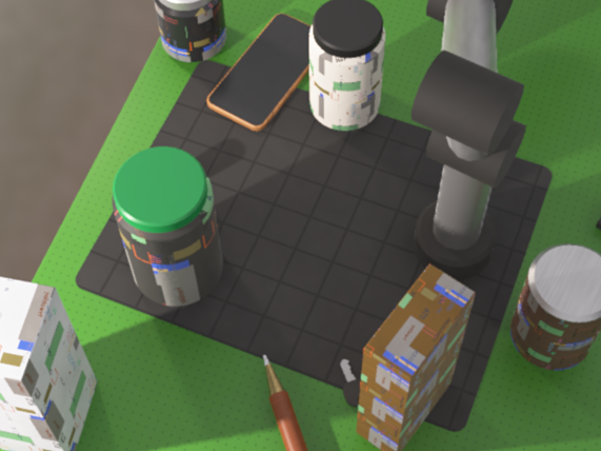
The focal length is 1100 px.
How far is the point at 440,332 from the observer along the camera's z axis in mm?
822

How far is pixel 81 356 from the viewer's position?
36.94 inches

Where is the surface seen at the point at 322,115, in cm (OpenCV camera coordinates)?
(2.3, -11.3, 112.3)

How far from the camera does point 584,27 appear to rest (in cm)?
120.3

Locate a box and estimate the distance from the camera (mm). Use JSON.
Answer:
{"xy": [18, 366], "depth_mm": 804}

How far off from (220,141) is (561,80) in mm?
367

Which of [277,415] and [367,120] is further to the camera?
[367,120]

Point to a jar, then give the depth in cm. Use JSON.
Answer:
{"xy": [189, 8], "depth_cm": 110.9}

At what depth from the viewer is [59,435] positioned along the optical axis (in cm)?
91.5

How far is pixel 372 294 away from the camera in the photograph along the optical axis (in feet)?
3.423

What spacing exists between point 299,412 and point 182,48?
415 mm

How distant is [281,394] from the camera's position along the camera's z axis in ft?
3.200

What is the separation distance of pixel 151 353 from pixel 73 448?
112mm

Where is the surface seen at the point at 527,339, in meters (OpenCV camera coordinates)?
(0.200, 0.100, 0.977)

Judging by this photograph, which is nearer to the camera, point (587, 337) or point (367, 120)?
point (587, 337)

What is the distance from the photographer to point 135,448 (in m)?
0.971

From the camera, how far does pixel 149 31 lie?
6.472ft

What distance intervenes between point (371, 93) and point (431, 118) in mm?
303
